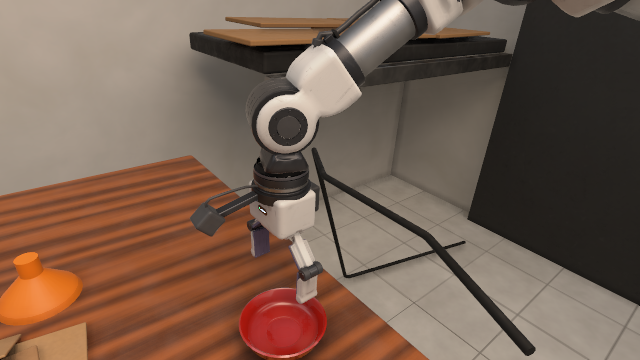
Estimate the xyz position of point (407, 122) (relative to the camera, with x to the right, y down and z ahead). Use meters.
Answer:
(0.585, -0.384, 2.410)

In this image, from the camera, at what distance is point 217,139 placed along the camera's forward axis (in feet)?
5.428

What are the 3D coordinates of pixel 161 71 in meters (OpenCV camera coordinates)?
(-0.612, -0.419, 1.393)

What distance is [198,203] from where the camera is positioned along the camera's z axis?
0.750 m

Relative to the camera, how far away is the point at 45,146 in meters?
1.249

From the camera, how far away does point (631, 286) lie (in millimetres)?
1586

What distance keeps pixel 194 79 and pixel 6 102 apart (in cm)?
61.0

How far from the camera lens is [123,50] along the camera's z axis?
128.7 cm

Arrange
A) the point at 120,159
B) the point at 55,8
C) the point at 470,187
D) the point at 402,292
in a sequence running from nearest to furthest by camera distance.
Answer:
the point at 55,8 → the point at 120,159 → the point at 402,292 → the point at 470,187

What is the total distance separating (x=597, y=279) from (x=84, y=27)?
2.342m

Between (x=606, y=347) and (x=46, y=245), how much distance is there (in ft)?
5.937

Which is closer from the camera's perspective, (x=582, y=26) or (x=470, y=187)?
(x=582, y=26)

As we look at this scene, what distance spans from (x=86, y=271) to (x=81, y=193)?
0.904 ft

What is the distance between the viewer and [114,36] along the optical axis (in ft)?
4.113

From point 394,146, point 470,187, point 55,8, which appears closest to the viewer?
point 55,8

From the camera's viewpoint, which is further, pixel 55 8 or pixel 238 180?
pixel 238 180

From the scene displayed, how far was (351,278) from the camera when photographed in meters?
1.643

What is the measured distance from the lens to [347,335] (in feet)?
1.556

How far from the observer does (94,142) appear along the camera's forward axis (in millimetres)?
1340

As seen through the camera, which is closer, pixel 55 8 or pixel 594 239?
pixel 55 8

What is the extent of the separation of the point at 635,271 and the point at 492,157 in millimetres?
774

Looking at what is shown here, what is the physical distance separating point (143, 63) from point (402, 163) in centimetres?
174.6

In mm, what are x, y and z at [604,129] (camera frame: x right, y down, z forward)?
(1200, -213, 1521)
